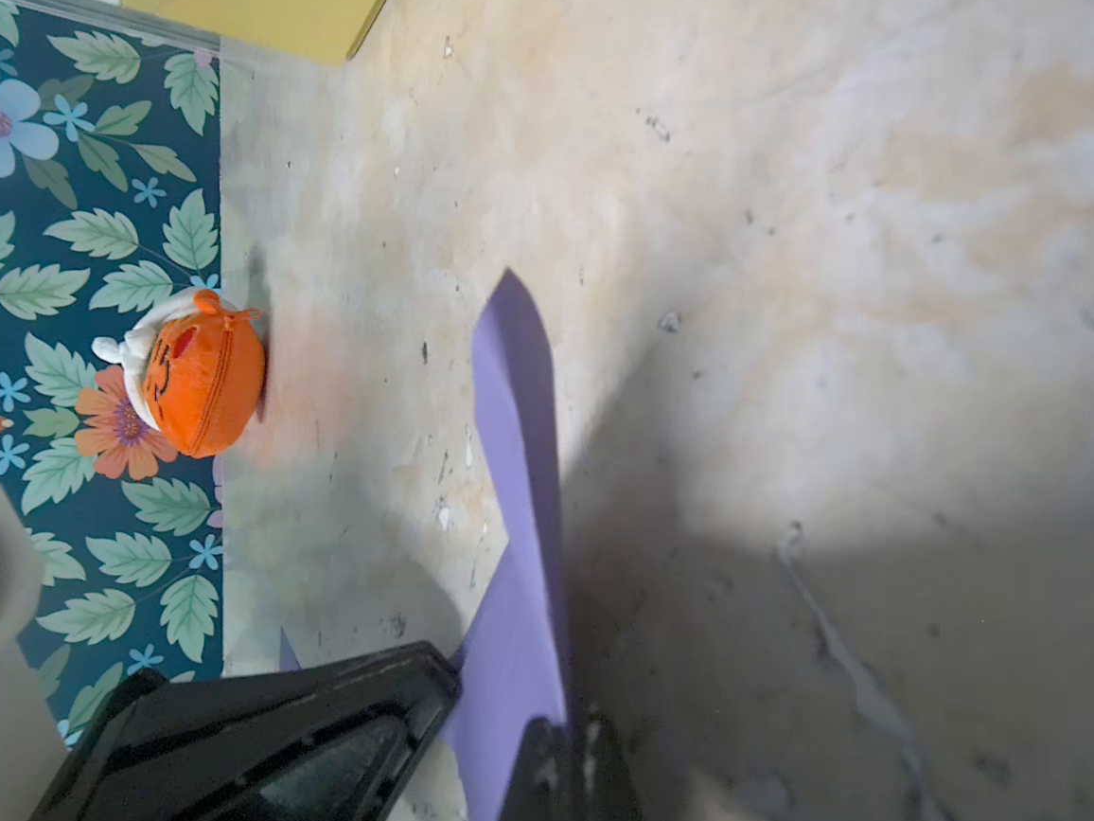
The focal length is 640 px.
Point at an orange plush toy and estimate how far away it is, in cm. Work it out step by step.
Position in the image: (191, 353)
Edge pixels: (157, 306), (244, 428)
Apparent size = √((244 - 157)² + (428 - 306)²) = 150 px
True size ≈ 9.2 cm
Distance from the camera = focal length × true size / apparent size = 640 × 9.2 / 150 = 39.3 cm
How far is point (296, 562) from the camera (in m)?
0.329
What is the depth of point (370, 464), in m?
0.233
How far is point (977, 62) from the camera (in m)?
0.069
